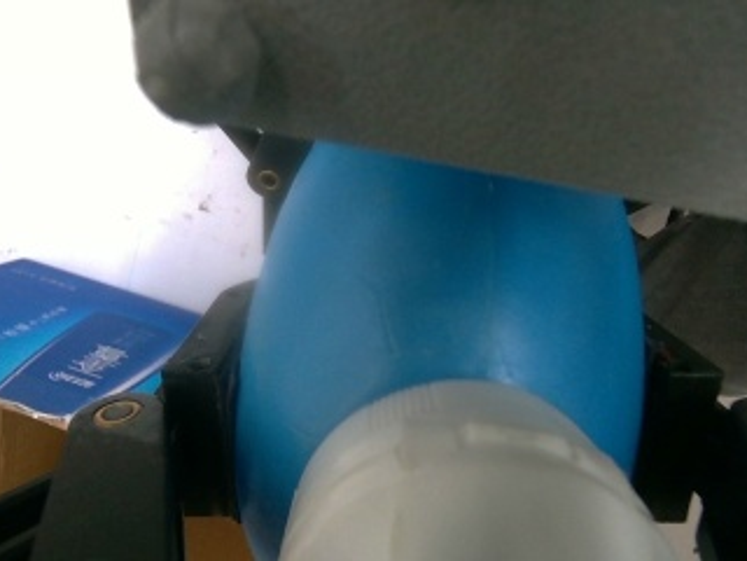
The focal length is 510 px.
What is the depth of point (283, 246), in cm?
7.8
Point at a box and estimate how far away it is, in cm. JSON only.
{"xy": [3, 344], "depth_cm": 26.7}
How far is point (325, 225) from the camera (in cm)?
7.5
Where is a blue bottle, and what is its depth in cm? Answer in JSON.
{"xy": [449, 274], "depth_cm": 6.9}
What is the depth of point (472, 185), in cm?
7.2
